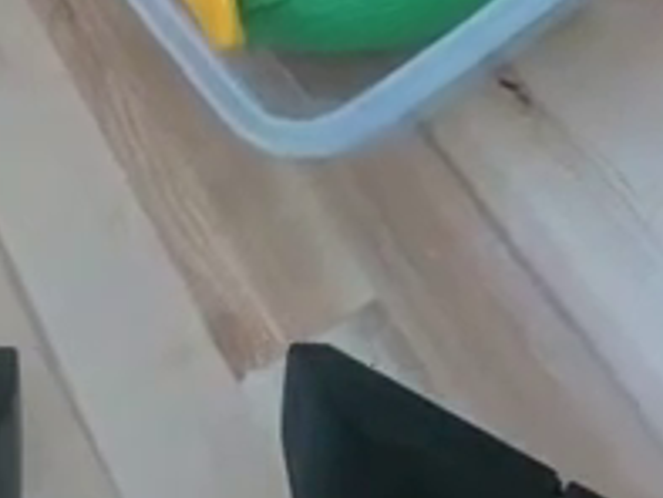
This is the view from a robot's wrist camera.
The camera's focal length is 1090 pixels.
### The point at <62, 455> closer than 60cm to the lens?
Yep.

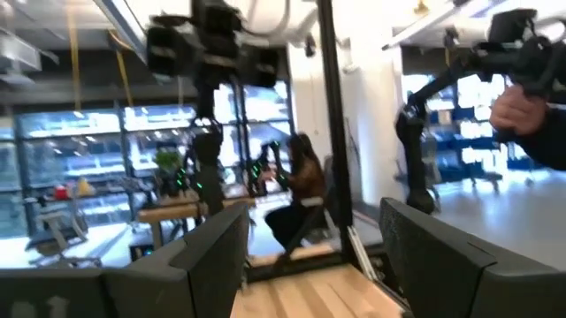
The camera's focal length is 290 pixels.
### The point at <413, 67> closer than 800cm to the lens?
Yep.

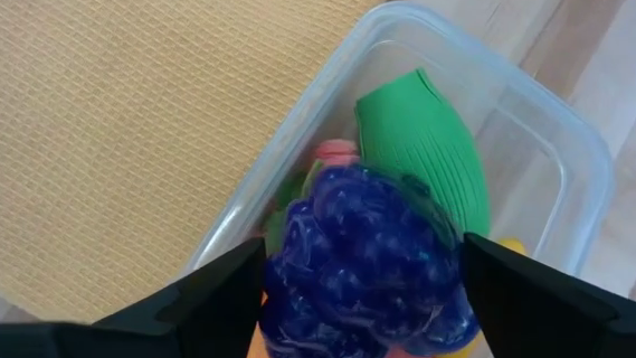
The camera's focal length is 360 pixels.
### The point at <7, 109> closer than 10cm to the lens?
Nope.

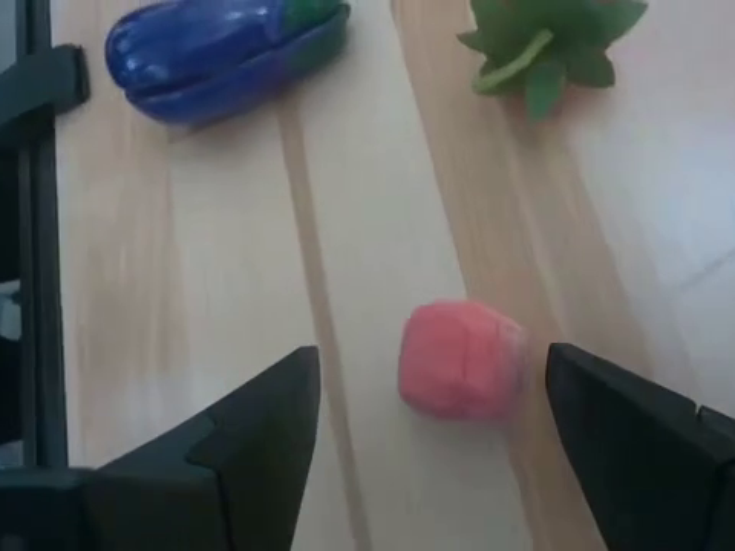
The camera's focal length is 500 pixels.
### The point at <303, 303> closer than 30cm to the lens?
Yep.

